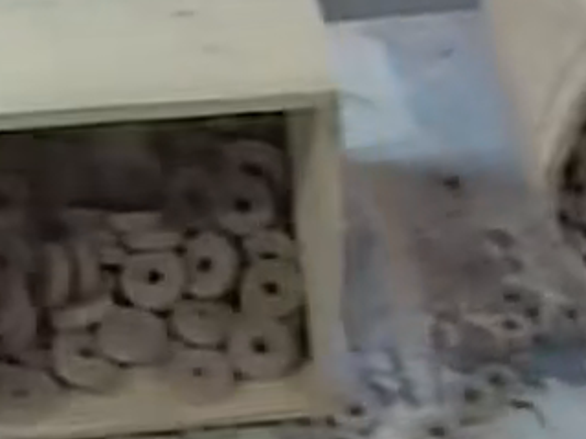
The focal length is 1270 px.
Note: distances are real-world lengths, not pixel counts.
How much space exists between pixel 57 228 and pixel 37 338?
2.51 inches

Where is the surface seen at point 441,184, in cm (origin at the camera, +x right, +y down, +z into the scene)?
(9.8, -2.3, 84.0)

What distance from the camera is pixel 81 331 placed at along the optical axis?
67.5cm

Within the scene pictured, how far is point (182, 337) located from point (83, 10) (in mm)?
184

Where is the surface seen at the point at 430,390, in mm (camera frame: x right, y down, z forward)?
(74, 92, 687)

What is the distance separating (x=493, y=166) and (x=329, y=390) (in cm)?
24.0

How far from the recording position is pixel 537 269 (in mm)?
776

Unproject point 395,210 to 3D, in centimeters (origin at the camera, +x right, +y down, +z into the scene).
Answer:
(6.7, -0.6, 82.7)

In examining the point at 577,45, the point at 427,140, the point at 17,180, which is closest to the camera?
the point at 577,45

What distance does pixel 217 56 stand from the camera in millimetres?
591

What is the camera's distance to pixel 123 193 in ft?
2.355

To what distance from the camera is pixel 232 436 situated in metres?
0.665

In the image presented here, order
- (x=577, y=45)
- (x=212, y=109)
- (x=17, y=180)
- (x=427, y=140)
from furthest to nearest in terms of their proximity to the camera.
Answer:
(x=427, y=140) → (x=17, y=180) → (x=577, y=45) → (x=212, y=109)

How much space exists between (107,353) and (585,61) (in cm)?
28.8

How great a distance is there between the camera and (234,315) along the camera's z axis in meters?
0.691

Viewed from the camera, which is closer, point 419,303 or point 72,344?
point 72,344

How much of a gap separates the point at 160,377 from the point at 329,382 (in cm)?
8.9

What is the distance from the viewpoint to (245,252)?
701 mm

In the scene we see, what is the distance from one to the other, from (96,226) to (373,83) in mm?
320

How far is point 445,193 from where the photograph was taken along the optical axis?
32.86 inches

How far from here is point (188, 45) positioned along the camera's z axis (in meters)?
0.594

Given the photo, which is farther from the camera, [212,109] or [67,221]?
[67,221]
